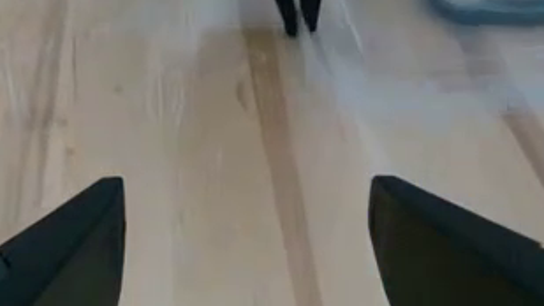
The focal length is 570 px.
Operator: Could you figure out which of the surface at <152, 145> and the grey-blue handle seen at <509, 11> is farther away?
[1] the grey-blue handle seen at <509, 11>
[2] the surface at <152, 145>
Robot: 1
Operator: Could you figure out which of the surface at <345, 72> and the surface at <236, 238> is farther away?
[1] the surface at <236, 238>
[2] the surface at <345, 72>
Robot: 2
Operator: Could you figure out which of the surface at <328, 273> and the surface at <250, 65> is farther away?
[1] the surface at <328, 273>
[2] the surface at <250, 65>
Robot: 2
